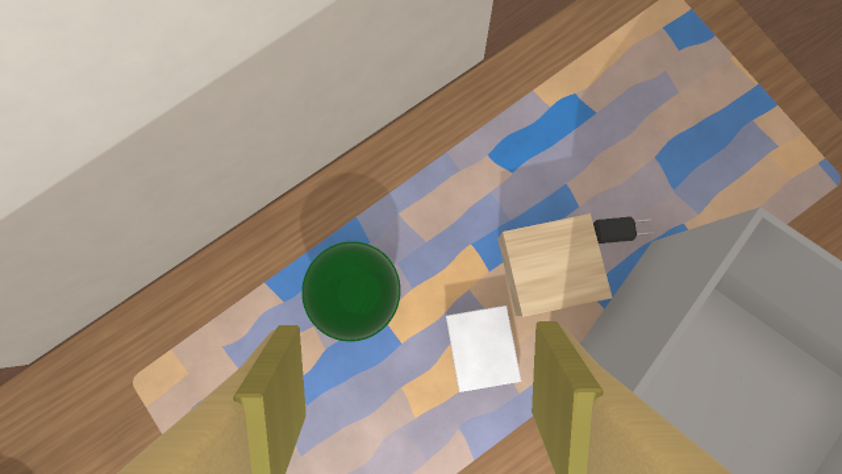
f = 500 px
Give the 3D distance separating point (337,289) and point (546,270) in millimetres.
201 millimetres.
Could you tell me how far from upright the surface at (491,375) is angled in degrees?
90 degrees.
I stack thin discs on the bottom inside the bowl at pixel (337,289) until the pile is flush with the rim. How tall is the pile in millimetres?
45 millimetres.
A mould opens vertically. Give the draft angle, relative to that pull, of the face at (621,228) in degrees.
90 degrees.
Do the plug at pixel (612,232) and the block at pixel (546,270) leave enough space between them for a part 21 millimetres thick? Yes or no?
No.
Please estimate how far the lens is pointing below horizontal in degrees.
82 degrees.
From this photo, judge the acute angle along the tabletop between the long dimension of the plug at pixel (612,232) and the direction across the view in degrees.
5 degrees.
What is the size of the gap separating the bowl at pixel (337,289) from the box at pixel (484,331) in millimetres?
47 millimetres.
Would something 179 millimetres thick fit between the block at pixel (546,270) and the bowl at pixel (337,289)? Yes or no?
No.
